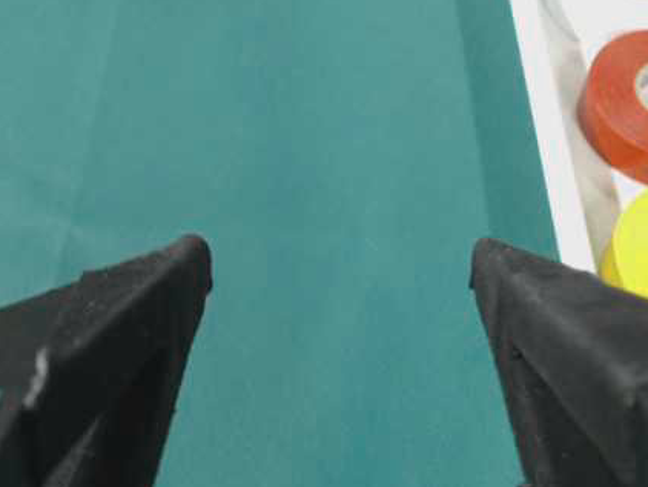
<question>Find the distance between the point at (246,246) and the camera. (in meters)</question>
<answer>0.366m.</answer>
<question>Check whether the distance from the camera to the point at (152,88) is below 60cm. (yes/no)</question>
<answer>Yes.</answer>
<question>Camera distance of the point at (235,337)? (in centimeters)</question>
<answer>34.5cm.</answer>
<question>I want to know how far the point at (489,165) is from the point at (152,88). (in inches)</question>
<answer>5.5in.</answer>
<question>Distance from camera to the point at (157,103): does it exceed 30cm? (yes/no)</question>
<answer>Yes.</answer>
